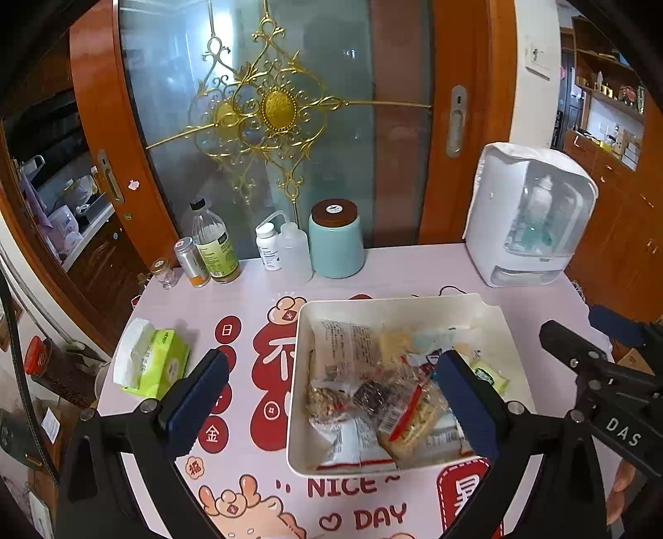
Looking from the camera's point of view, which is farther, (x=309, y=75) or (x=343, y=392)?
(x=309, y=75)

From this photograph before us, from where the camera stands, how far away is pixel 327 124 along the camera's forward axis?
420 mm

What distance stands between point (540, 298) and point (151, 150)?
0.93 m

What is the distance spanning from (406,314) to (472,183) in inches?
14.13

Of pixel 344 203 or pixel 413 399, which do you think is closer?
pixel 413 399

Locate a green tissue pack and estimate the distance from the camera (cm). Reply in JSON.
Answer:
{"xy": [156, 363], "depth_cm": 32.9}

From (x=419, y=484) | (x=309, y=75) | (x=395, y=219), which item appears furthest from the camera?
(x=395, y=219)

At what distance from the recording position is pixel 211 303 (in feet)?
1.65

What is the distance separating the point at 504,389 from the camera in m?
0.29

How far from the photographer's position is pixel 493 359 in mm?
329

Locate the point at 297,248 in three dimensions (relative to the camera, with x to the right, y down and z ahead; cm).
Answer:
(-6.0, -6.0, 47.2)

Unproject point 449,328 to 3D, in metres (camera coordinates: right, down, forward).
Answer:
(0.207, 0.083, 0.402)

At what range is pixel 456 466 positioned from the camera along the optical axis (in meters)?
0.26

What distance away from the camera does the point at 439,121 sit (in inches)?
15.79

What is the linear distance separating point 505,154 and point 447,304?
0.28m

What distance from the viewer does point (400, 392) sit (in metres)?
0.31

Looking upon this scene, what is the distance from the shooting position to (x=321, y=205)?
48.0 centimetres
